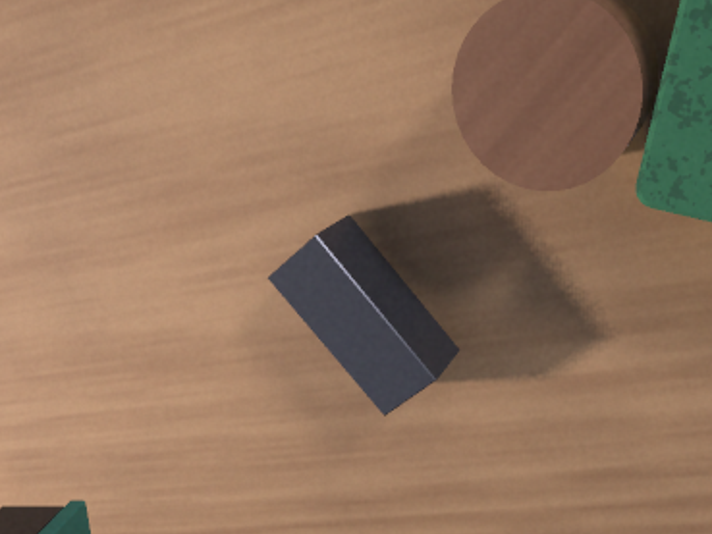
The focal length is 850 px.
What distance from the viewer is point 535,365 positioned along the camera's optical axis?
190 millimetres

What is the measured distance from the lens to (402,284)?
196 millimetres

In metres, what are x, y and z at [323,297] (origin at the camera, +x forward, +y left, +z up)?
(0.187, 0.007, -0.007)

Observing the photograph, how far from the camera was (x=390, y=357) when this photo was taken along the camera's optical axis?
0.607 ft

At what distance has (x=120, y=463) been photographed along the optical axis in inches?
10.05

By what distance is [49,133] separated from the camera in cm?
22.6

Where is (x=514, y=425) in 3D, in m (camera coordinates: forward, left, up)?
(0.197, -0.038, -0.038)

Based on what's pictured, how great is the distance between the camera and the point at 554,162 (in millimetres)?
149

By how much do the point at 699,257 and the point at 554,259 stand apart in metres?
0.030

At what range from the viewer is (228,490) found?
242 millimetres

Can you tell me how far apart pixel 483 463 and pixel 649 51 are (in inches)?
4.11

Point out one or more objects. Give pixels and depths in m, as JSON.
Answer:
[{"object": "cylinder", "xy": [554, 85], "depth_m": 0.145}, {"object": "block", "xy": [365, 315], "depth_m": 0.184}]

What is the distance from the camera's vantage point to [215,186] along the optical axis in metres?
0.211
